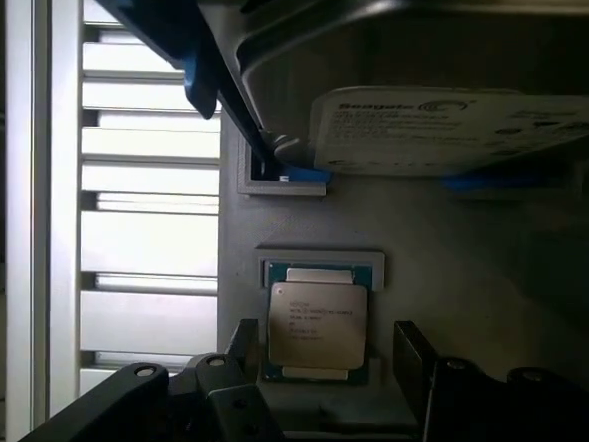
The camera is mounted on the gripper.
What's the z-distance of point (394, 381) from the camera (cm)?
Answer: 18.3 cm.
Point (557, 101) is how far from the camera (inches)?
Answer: 2.5 in.
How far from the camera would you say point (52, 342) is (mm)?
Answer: 194 mm.
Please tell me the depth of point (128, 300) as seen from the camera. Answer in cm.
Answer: 19.2 cm.
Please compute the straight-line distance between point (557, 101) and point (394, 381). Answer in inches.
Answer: 6.0 in.
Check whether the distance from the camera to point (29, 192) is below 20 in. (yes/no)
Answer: Yes.
